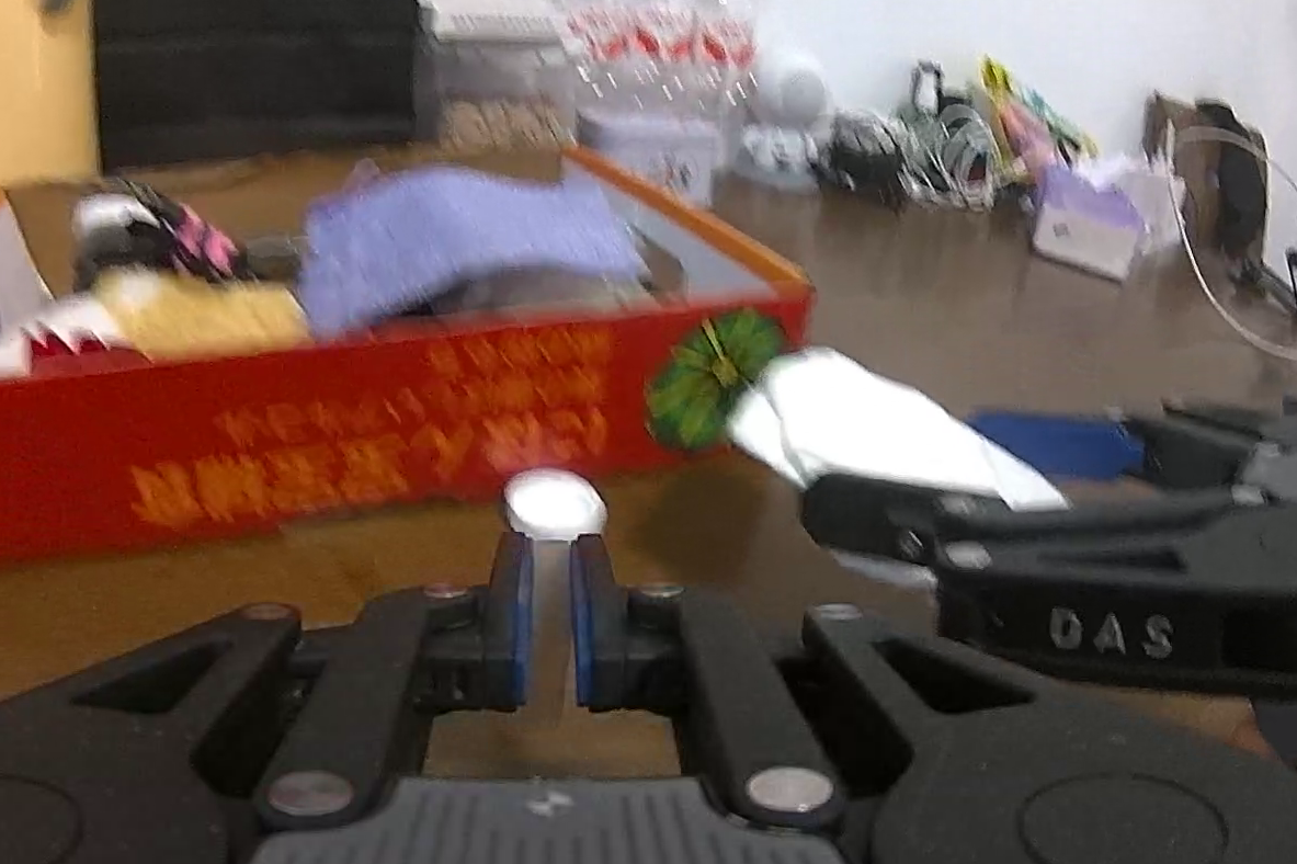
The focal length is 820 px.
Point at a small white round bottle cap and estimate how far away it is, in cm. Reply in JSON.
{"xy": [543, 502], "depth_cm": 26.3}
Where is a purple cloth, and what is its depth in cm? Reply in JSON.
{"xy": [396, 240], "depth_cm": 32.3}
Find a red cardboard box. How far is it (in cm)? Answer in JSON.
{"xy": [116, 458], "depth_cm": 21.3}
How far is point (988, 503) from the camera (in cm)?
14.4
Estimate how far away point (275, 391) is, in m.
0.224
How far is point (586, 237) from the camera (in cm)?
32.0
